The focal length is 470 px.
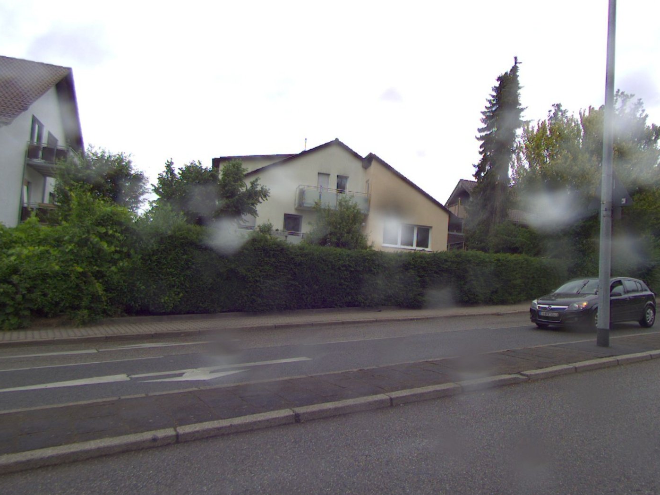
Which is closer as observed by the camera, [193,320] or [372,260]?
[193,320]

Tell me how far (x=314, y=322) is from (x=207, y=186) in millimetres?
12925

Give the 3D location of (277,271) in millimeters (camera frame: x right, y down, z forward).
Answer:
(-1760, 761, 15311)

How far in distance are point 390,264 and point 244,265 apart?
600cm

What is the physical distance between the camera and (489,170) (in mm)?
30647

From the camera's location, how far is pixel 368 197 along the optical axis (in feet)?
94.7

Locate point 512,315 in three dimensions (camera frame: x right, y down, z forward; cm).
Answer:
(613, 219, 1573)

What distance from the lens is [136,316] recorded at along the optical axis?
12.9 meters

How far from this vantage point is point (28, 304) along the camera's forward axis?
37.4 feet

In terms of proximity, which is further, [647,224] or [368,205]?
[647,224]

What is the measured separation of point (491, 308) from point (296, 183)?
49.3 ft

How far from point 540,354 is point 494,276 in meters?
14.3

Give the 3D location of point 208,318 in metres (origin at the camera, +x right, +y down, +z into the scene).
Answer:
(-3.56, 2.01, 13.49)

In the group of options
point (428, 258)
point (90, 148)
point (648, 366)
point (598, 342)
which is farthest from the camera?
point (428, 258)

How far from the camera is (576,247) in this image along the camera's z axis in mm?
25177

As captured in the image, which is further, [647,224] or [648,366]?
[647,224]

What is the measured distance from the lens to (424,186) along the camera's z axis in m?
29.5

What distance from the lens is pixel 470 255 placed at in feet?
66.3

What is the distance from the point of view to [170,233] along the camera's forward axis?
13.6m

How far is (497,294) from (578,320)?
8.95 meters

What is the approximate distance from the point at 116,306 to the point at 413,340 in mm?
8206

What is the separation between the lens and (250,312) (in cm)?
1480

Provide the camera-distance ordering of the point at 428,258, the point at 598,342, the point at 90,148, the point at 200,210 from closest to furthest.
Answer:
the point at 598,342
the point at 90,148
the point at 428,258
the point at 200,210
